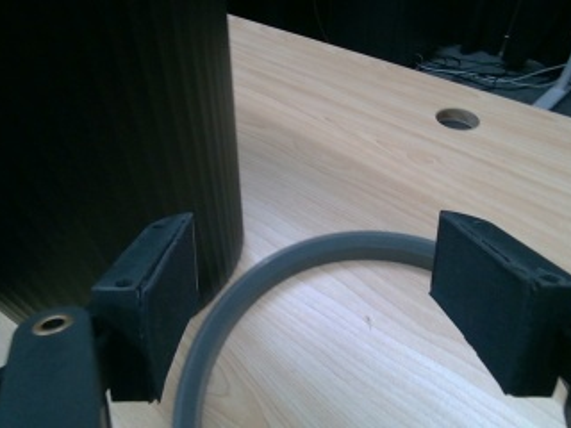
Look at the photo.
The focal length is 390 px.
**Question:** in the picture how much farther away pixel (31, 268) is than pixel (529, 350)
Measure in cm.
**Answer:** Pixel (31, 268) is farther by 12.0cm.

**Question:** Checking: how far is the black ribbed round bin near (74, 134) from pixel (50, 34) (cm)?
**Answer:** About 3.8cm, straight-line.

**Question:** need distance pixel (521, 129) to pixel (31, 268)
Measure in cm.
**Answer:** approx 48.6cm

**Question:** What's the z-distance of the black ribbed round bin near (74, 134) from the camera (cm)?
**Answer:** Approximately 15.3cm.

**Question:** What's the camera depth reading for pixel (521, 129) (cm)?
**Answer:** 44.2cm from the camera.

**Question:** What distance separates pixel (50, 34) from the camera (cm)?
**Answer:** Depth: 12.8cm.

